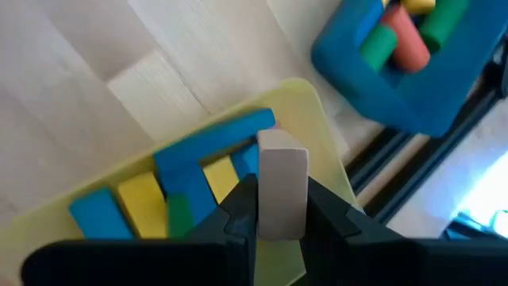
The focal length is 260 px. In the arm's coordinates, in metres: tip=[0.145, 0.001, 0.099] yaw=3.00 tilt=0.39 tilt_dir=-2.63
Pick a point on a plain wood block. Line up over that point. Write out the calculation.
Plain wood block: pixel (282, 187)
Spot straight below the gripper: (228, 150)
Error right in the image ≈ -0.010 m, after correcting for the viewing angle (in raw pixels, the point is right of the landing spot)
Error up in the image ≈ 0.008 m, after correcting for the viewing angle (in raw pixels, the point is below the landing spot)
Image right, in the arm's axes = (cos(yaw), sin(yaw)) = (cos(3.00), sin(3.00)) = (-0.990, 0.141)
Image up, in the arm's axes = (-sin(yaw), cos(yaw)) = (-0.141, -0.990)
Move = error right · image right + error up · image up = -0.010 · (-0.990, 0.141) + 0.008 · (-0.141, -0.990) = (0.009, -0.009) m
Target = tip + move = (0.145, 0.001) + (0.009, -0.009) = (0.154, -0.008) m
Length of the move = √(0.009² + (-0.009)²) = 0.013 m
Lined up to begin with (within 0.02 m)? 0.013 < 0.02, so yes
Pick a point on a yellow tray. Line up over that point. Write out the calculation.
Yellow tray: pixel (313, 111)
Spot straight below the gripper: (228, 150)
Error right in the image ≈ 0.050 m
Error up in the image ≈ 0.030 m
Image right, in the arm's axes = (cos(yaw), sin(yaw)) = (cos(3.00), sin(3.00)) = (-0.990, 0.141)
Image up, in the arm's axes = (-sin(yaw), cos(yaw)) = (-0.141, -0.990)
Move = error right · image right + error up · image up = 0.050 · (-0.990, 0.141) + 0.030 · (-0.141, -0.990) = (-0.054, -0.023) m
Target = tip + move = (0.145, 0.001) + (-0.054, -0.023) = (0.091, -0.022) m
Length of the move = √((-0.054)² + (-0.023)²) = 0.059 m
Lined up to begin with (within 0.02 m)? 0.059 ≥ 0.02, so no
